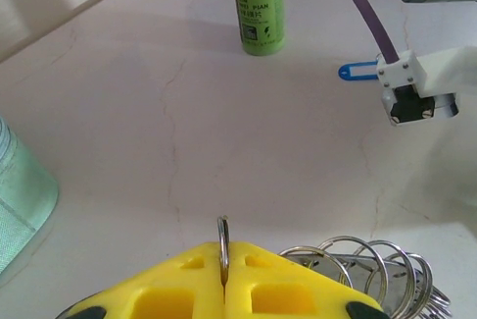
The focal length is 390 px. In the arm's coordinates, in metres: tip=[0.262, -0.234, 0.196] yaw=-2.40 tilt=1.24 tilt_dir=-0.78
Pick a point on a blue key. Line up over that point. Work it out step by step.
Blue key: at (355, 70)
Spot straight below the gripper: below the picture
Gap right in the picture ≈ 0.108 m
Gap up in the picture ≈ 0.269 m
Picture right, in the arm's axes = (cos(yaw), sin(yaw)) = (cos(-2.40), sin(-2.40)) = (-0.737, -0.675)
Picture up, in the arm's axes = (-sin(yaw), cos(yaw)) = (0.675, -0.737)
Move = gap right × picture right + gap up × picture up = 0.108 × (-0.737, -0.675) + 0.269 × (0.675, -0.737) = (0.102, -0.271) m
Goal = tip + move = (0.262, -0.234) + (0.102, -0.271) = (0.364, -0.505) m
Distance to move = √(0.102² + (-0.271)²) = 0.290 m
Lined up before moving (within 0.02 m)? 0.290 ≥ 0.02, so no
